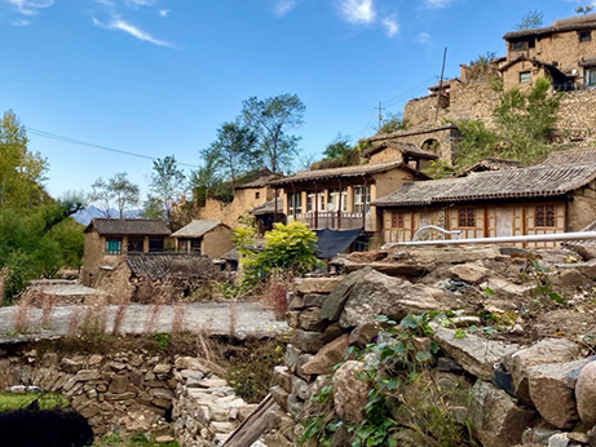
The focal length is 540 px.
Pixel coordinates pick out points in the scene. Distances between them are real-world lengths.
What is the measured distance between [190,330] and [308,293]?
623 centimetres

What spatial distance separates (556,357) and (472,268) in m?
1.51

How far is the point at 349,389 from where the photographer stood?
3052 millimetres

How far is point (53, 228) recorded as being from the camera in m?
35.0

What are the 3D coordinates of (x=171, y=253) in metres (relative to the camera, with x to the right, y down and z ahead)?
(-6.37, 1.52, 27.10)

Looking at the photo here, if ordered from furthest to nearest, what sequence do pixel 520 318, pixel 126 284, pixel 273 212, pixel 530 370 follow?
1. pixel 273 212
2. pixel 126 284
3. pixel 520 318
4. pixel 530 370

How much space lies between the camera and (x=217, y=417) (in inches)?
259

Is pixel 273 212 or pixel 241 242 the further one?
pixel 273 212

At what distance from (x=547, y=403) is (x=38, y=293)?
11.9 metres

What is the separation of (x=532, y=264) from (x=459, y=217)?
16.7 meters

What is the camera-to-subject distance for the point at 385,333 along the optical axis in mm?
3059

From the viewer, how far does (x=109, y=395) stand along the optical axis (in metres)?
9.14

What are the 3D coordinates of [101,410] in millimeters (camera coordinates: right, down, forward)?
(-3281, 3109, 9089)

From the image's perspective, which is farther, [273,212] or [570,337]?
[273,212]

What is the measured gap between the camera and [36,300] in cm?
1223

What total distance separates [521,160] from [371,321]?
30.8 metres

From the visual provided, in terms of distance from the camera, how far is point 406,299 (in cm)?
326

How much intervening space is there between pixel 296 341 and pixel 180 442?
5.37m

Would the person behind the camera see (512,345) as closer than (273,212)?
Yes

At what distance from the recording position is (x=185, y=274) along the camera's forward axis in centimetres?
2432

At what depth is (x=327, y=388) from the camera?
3304 millimetres

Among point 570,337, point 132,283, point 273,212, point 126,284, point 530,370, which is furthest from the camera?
point 273,212

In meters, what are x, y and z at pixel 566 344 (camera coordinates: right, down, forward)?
(1.15, 0.51, 2.40)
